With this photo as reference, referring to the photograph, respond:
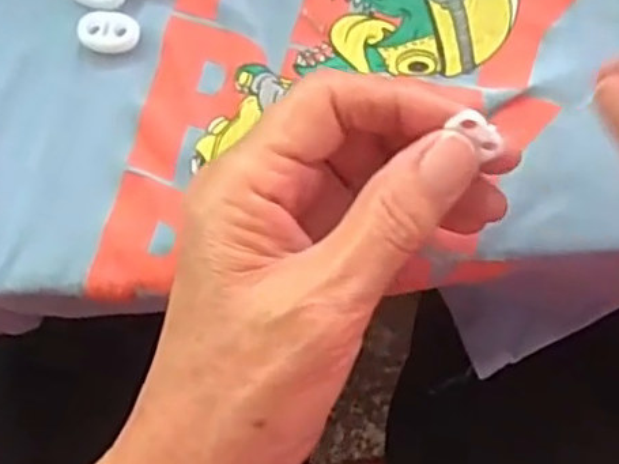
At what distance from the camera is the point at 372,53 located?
0.957 feet

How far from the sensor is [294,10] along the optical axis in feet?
0.97

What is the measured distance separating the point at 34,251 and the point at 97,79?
68mm

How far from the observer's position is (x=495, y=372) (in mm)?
410

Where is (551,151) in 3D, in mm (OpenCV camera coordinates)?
(91, -30, 276)

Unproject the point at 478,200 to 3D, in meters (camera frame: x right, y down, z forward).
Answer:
(0.053, -0.010, 0.234)

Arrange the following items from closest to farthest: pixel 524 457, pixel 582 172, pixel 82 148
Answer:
pixel 582 172, pixel 82 148, pixel 524 457

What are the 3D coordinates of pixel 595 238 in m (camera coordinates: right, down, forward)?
(0.105, 0.003, 0.270)

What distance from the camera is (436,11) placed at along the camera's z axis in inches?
11.37

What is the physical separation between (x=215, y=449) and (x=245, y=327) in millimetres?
32

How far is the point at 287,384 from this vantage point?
202 millimetres

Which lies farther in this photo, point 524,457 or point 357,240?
point 524,457

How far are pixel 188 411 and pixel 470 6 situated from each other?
0.587 feet

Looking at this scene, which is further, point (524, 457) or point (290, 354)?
point (524, 457)

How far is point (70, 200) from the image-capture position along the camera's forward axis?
0.30m

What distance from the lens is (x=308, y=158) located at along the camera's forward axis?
8.50 inches

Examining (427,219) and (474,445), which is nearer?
(427,219)

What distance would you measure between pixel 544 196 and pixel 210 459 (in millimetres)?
149

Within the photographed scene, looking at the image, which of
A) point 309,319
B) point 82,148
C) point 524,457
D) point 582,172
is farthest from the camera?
point 524,457

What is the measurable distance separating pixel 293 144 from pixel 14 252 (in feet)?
0.45

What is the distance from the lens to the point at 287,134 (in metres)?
0.21

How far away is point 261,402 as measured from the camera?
0.665 ft
